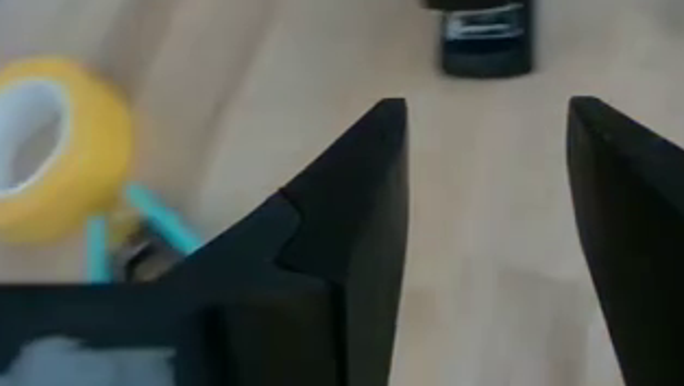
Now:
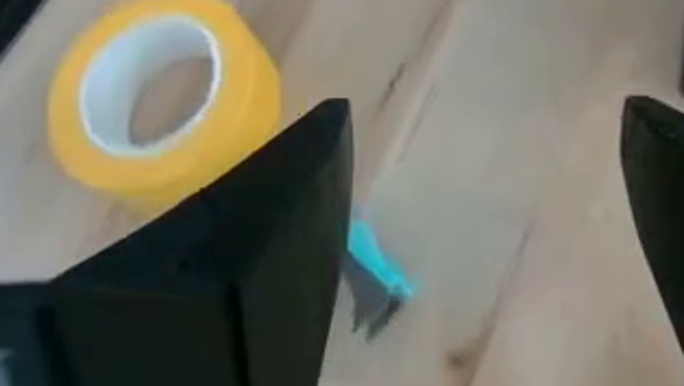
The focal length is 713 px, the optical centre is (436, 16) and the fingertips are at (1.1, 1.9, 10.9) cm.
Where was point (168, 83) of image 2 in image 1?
[40, 136]
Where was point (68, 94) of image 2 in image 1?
out of view
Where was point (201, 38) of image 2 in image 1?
[54, 94]
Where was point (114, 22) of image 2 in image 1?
out of view
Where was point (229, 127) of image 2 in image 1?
[78, 161]
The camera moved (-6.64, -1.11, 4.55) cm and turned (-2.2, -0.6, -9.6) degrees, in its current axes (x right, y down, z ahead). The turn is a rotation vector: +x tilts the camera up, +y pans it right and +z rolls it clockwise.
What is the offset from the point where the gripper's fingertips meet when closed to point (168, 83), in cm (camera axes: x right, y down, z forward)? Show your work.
In image 1: (40, 136)
Lens distortion: small
With the camera's turn undone = (40, 136) rotated by (2.2, 0.6, 9.6) degrees = (39, 41)
Parallax in x = 39 - 168 = -129 px
Pixels from centre = 39 - 436 = -397 px
Depth = (focal length * move right - pixels from centre * move ahead) / parallax = (713 * (-6.64) - (-397) * 4.55) / (-129) = (-4734.32 - (-1806.35)) / (-129) = -2927.97 / (-129) = 22.7 cm
Right of the camera = (x - centre x) * depth / focal length = (168 - 436) * 22.7 / 713 = -8.5 cm
Down from the camera = (y - centre y) * depth / focal length = (83 - 16) * 22.7 / 713 = 2.1 cm
Offset = (right, down, depth) - fingertips = (-8.5, 2.1, 22.7) - (1.1, 1.9, 10.9) = (-9.6, 0.2, 11.8) cm
Would the fingertips close on that exact spot? no
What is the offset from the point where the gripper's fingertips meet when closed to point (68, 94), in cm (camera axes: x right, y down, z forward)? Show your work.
In image 1: out of view, so can't triangulate
Depth by eye ~ 20.3 cm
Right of the camera = (x - centre x) * depth / focal length = (68 - 436) * 20.3 / 713 = -10.5 cm
Down from the camera = (y - centre y) * depth / focal length = (94 - 16) * 20.3 / 713 = 2.2 cm
Offset = (right, down, depth) - fingertips = (-10.5, 2.2, 20.3) - (1.1, 1.9, 10.9) = (-11.6, 0.3, 9.4) cm
Would the fingertips close on that exact spot? no
